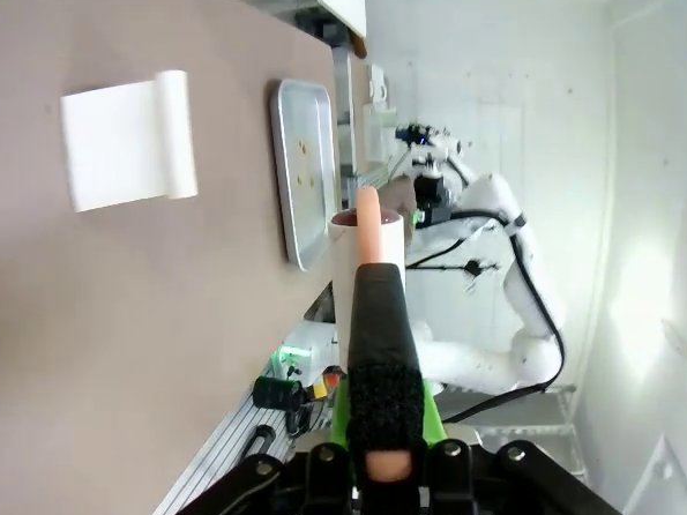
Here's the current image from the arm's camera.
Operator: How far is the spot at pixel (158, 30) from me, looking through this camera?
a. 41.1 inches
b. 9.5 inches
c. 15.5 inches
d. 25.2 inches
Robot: c
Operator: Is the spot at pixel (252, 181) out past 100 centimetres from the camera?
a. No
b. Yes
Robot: a
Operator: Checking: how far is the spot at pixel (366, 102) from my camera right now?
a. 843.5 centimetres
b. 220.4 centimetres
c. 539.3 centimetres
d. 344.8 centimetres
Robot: b
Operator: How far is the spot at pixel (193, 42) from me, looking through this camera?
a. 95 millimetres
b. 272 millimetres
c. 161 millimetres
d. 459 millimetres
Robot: d
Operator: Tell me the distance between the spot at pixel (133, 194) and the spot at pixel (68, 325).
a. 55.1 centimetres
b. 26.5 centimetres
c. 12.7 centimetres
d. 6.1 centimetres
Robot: c
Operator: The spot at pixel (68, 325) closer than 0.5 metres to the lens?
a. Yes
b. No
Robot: a
